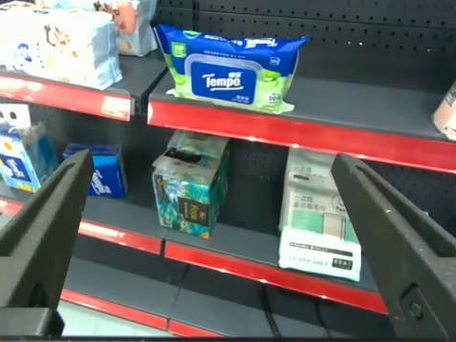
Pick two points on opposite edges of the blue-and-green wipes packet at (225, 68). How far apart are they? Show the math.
Real size ≈ 18.2 cm
Edges: (168, 64), (294, 75)
Apparent size = √((294 - 168)² + (75 - 64)²) = 126 px
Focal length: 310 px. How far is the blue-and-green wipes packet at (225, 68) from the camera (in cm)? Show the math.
Depth = focal length × real size / apparent size = 310 × 18.2 / 126 = 44.8 cm
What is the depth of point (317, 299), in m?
1.022
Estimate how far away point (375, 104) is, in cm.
49.2
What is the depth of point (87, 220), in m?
0.803
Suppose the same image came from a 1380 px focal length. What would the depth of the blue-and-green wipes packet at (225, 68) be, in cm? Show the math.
Depth = focal length × real size / apparent size = 1380 × 18.2 / 126 = 199.3 cm
